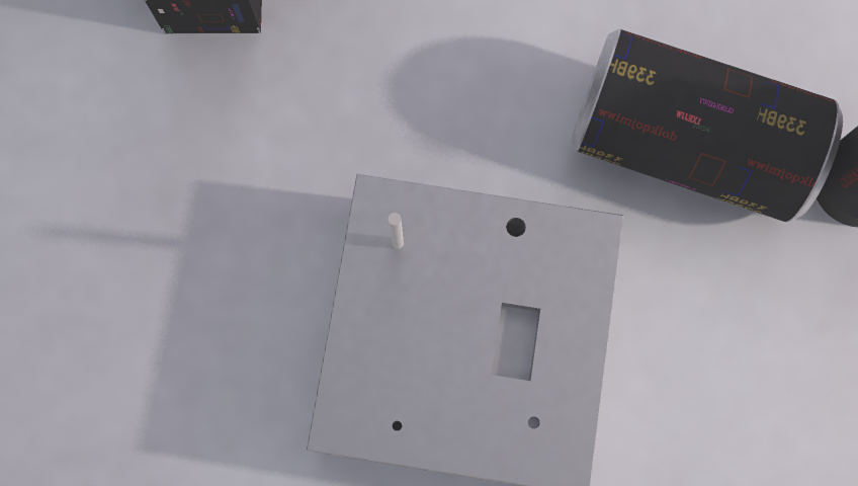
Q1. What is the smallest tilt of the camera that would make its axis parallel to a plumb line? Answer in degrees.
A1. About 13 degrees.

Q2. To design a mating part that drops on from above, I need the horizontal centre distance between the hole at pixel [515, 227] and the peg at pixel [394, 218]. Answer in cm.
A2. About 5.8 cm.

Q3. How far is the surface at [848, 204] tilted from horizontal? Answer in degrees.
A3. About 90 degrees.

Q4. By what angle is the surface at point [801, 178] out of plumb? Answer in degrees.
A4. About 52 degrees.

